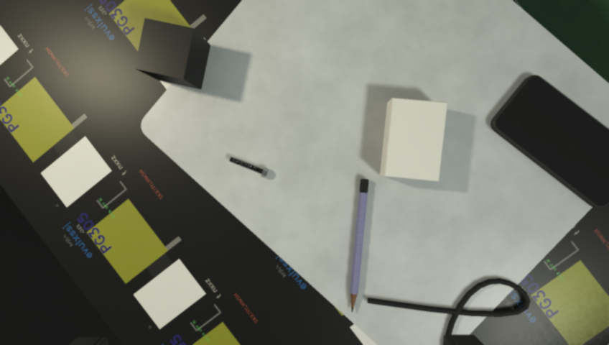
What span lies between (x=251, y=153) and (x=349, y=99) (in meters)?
0.120

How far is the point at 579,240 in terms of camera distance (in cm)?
36.7

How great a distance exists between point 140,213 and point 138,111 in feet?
0.369

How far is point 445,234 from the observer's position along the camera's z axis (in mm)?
374

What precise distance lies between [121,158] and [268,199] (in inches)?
6.78

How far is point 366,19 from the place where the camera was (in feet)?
1.220

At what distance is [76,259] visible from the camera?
400 mm

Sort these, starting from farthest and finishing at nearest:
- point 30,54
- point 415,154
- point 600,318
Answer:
point 30,54, point 600,318, point 415,154

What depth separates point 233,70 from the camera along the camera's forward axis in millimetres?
382

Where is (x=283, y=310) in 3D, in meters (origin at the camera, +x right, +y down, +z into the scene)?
(-0.023, 0.152, 0.388)

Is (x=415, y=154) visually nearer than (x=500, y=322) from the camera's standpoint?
Yes

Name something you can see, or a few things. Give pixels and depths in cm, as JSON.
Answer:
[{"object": "bolt", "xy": [250, 167], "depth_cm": 37.7}, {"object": "phone", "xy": [558, 138], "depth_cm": 35.6}, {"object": "cube", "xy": [172, 53], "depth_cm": 33.6}, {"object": "pencil", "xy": [358, 240], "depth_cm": 37.1}, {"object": "box", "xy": [413, 139], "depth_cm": 34.3}]

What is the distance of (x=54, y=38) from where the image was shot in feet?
1.290

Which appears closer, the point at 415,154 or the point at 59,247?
the point at 415,154

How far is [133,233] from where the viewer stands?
39.5 cm

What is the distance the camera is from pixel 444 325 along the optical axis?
377mm

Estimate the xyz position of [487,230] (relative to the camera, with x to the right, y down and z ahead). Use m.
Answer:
(0.193, 0.061, 0.371)

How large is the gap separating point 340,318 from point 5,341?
158.5 cm
